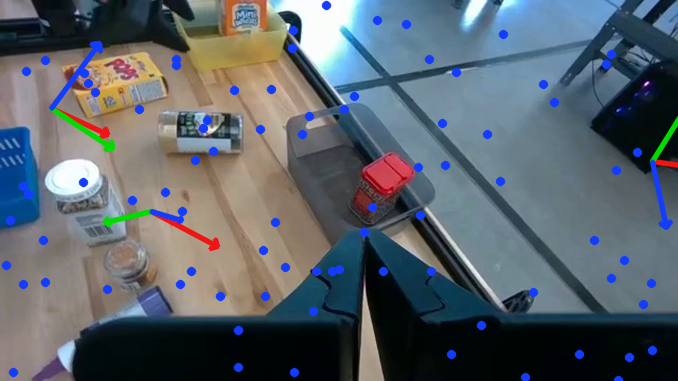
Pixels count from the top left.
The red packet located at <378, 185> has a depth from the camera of 43.3 cm.
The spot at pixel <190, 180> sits 48.3 cm from the camera.
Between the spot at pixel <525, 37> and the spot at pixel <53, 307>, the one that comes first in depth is the spot at pixel <53, 307>.
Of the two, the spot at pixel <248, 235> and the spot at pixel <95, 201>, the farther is the spot at pixel <248, 235>.
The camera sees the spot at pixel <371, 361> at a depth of 38.8 cm.
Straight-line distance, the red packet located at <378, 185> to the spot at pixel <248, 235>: 18.0 cm.
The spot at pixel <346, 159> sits 56.4 cm from the camera.
